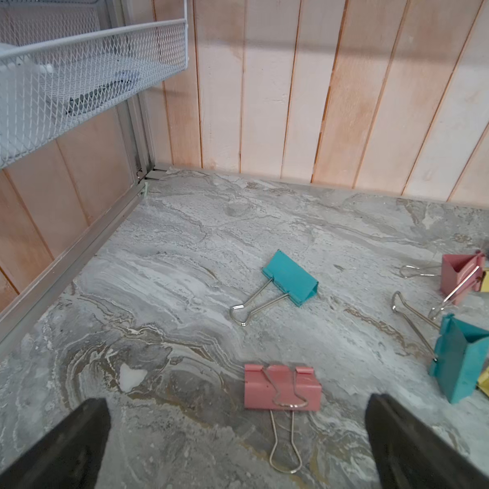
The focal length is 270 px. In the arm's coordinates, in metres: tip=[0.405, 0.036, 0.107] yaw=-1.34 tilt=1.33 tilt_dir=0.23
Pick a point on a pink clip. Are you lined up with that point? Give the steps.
Pink clip: at (278, 388)
Spot straight below the gripper: (236, 479)
Gap right in the image ~ 0.028 m
Gap up in the image ~ 0.044 m
Image right, in the arm's axes = (cos(yaw), sin(yaw)) = (cos(-1.34), sin(-1.34)) = (0.229, -0.973)
Image up, in the arm's axes = (-sin(yaw), cos(yaw)) = (0.973, 0.229)
Move = gap right * image right + gap up * image up = 0.028 * (0.229, -0.973) + 0.044 * (0.973, 0.229) = (0.049, -0.017) m
New position = tip + move = (0.405, 0.036) + (0.049, -0.017) = (0.454, 0.019) m
Distance to move = sqrt(0.049**2 + (-0.017)**2) = 0.052 m
Lined up (within 0.02 m)? 0.052 >= 0.02, so no
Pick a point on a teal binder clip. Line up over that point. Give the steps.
Teal binder clip: at (283, 272)
Spot straight below the gripper: (236, 479)
Gap right in the image ~ 0.044 m
Gap up in the image ~ 0.146 m
Image right, in the arm's axes = (cos(yaw), sin(yaw)) = (cos(-1.34), sin(-1.34)) = (0.229, -0.973)
Image up, in the arm's axes = (-sin(yaw), cos(yaw)) = (0.973, 0.229)
Move = gap right * image right + gap up * image up = 0.044 * (0.229, -0.973) + 0.146 * (0.973, 0.229) = (0.152, -0.009) m
New position = tip + move = (0.405, 0.036) + (0.152, -0.009) = (0.557, 0.027) m
Distance to move = sqrt(0.152**2 + (-0.009)**2) = 0.152 m
Lined up to begin with (within 0.02 m)? 0.152 >= 0.02, so no
